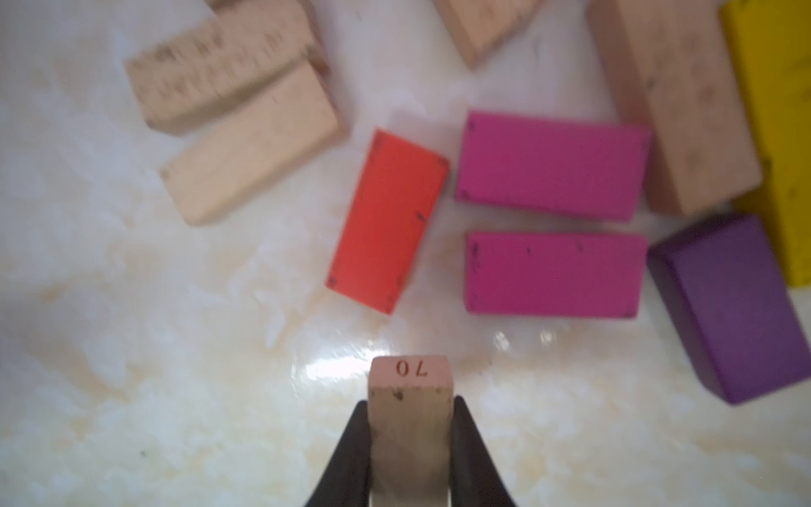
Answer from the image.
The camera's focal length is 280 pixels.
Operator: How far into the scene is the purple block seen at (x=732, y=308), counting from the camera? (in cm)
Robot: Somewhere near 9.7 cm.
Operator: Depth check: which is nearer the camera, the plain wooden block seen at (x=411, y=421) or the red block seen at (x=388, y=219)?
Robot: The plain wooden block is nearer.
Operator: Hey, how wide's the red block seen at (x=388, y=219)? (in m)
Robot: About 0.029 m.
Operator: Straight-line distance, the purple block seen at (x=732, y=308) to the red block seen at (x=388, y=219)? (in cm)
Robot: My estimate is 12.3 cm.
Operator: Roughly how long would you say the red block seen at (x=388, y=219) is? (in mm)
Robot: My estimate is 59 mm.
